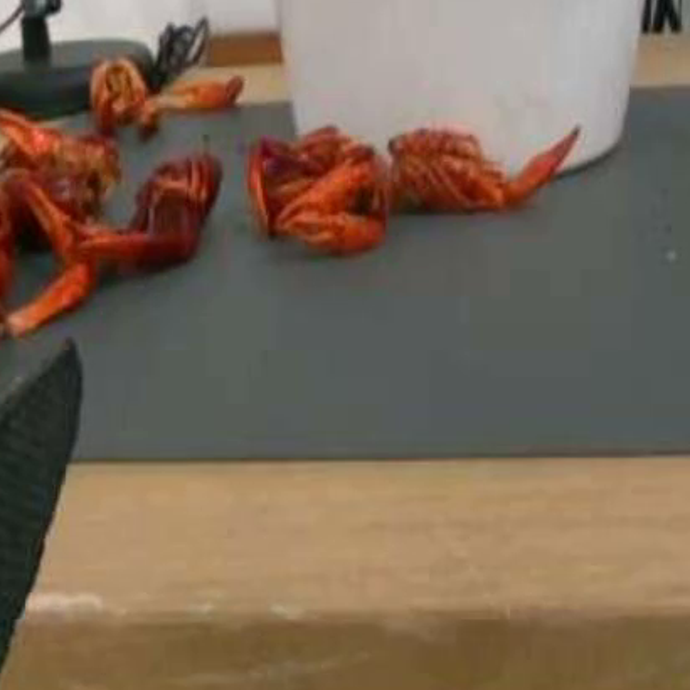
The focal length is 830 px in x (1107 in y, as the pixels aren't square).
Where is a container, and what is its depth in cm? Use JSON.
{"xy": [485, 26], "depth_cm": 36.9}
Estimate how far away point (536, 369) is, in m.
0.257
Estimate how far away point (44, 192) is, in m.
0.354
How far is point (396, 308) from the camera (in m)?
0.297
